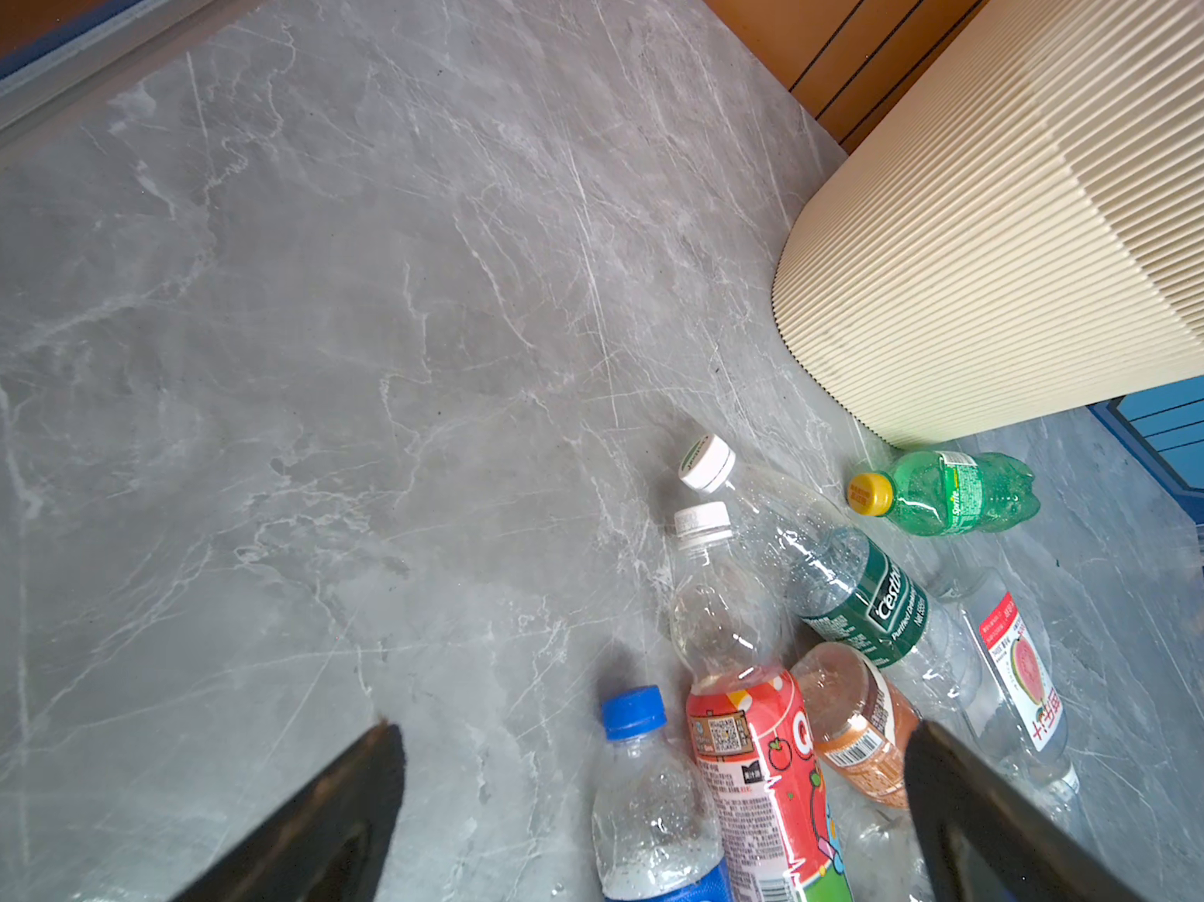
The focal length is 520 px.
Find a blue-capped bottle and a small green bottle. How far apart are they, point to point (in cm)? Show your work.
Blue-capped bottle: pixel (657, 831), depth ≈ 22.4 cm
Small green bottle: pixel (946, 492), depth ≈ 38.5 cm
Difference across the image ≈ 24.8 cm
Depth difference = 38.5 − 22.4 = 16.1 cm
Straight-line distance = √(difference across the image² + depth difference²) = √(24.8² + 16.1²) = 29.6 cm
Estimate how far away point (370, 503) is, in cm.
24.5
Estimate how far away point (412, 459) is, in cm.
25.9
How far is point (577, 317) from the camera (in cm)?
32.7
